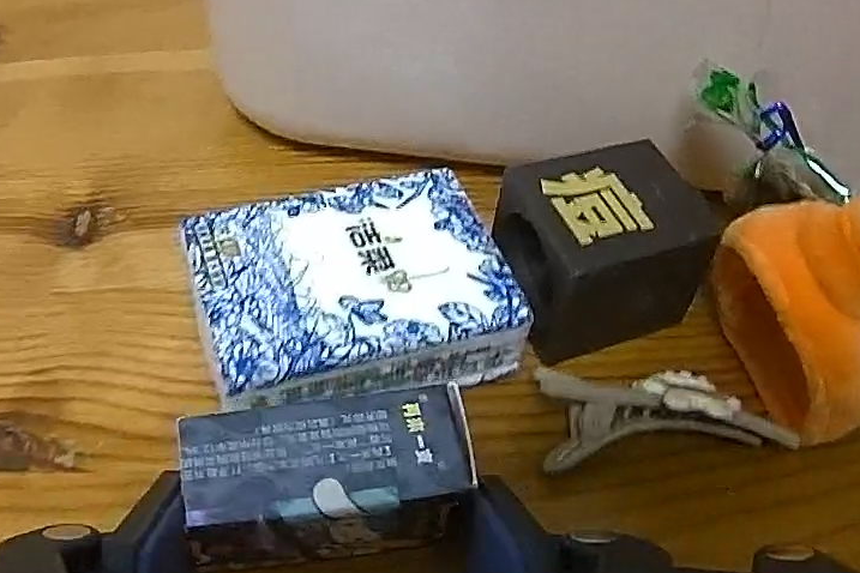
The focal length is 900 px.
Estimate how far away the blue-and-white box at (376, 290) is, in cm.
18.4
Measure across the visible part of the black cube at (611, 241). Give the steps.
True size ≈ 4.4 cm
Opposite edges: (582, 151), (643, 337)
Size in pixels = √((643 - 582)² + (337 - 151)²) = 196 px
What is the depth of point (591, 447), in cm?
17.4
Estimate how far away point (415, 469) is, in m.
0.14
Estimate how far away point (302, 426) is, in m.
0.15
